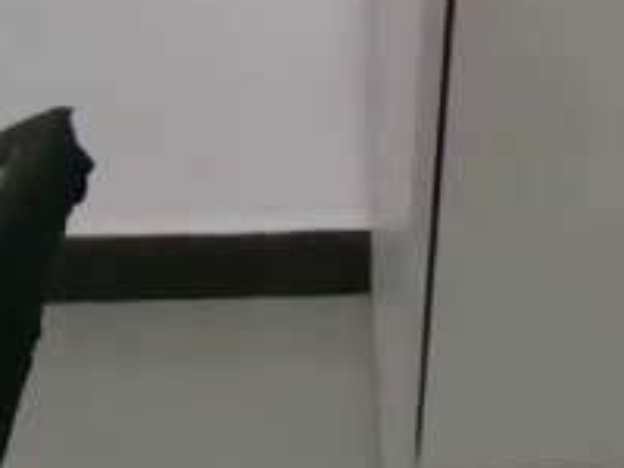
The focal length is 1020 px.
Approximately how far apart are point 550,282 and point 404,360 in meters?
0.082

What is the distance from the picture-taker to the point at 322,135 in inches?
27.75

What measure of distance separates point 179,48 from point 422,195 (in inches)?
11.78

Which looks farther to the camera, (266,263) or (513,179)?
(266,263)

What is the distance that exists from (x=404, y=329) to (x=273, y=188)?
0.935ft

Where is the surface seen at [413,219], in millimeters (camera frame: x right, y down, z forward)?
(41, -6, 417)

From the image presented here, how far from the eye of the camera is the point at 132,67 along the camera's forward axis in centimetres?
66.3

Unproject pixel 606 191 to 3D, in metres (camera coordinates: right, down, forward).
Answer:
(0.121, -0.018, 0.412)

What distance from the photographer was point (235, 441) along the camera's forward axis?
2.335ft

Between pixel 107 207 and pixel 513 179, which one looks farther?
pixel 107 207

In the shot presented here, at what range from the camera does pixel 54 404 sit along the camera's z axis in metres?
0.734

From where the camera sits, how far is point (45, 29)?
25.26 inches

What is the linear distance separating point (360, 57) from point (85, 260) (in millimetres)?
261

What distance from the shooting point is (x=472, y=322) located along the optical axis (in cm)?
46.4

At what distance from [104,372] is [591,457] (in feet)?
1.180

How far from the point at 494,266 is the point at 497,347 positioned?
0.058 metres

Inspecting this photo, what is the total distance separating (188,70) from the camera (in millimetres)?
666

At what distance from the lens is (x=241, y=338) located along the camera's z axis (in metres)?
0.765

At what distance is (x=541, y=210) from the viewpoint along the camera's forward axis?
416 millimetres

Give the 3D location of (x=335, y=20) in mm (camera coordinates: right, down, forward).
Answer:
(14, -137, 641)
